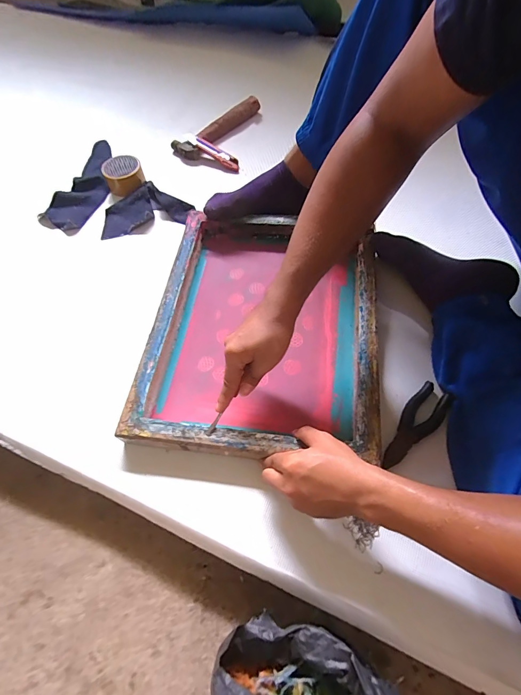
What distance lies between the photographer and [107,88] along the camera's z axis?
1.037 m

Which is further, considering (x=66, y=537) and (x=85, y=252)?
(x=85, y=252)

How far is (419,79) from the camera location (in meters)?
0.308

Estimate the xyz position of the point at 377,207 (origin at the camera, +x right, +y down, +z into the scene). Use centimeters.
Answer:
(14.2, -17.0, 41.2)

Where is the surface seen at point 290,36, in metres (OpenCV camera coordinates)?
(0.087, -0.896, 0.982)

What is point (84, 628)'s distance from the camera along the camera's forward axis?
1.482 ft

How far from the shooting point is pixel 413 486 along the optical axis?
353 mm

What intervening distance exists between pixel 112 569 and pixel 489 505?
48.3cm

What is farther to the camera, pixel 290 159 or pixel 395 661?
pixel 290 159

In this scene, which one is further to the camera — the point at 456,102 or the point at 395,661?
the point at 395,661

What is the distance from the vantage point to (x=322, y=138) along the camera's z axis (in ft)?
1.747

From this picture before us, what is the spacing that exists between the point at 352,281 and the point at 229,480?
1.280 ft

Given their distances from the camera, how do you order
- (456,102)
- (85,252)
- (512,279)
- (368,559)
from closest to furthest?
(456,102) < (368,559) < (512,279) < (85,252)

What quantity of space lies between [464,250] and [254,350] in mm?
508

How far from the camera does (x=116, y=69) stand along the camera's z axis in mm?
1007

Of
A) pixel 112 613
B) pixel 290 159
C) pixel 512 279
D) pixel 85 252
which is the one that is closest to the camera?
pixel 112 613

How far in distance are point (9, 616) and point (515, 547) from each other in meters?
0.611

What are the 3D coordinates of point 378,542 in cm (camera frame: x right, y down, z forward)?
(14.8, 24.3, 42.5)

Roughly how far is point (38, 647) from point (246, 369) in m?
0.450

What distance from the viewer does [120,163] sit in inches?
29.20

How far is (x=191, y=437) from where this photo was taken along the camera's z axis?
46.0 cm

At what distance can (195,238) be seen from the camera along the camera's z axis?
0.638m

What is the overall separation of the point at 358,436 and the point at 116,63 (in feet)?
4.063
